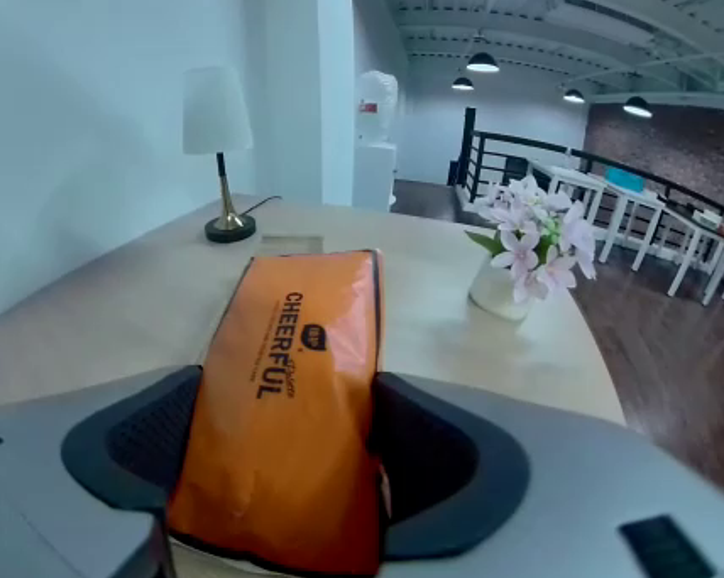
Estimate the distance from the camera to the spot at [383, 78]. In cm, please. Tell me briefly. The depth of the spot at [383, 78] is 127.4 centimetres.
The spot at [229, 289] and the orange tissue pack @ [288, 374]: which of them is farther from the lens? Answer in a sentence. Of the spot at [229, 289] and the orange tissue pack @ [288, 374], the more distant from the viewpoint is the spot at [229, 289].
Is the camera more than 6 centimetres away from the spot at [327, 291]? yep
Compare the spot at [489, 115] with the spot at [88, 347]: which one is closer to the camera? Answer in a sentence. Comparing how far the spot at [489, 115] and the spot at [88, 347] are from the camera, the nearer is the spot at [88, 347].
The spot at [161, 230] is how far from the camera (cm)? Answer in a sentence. The distance between the lens and the spot at [161, 230] is 53.9 centimetres.
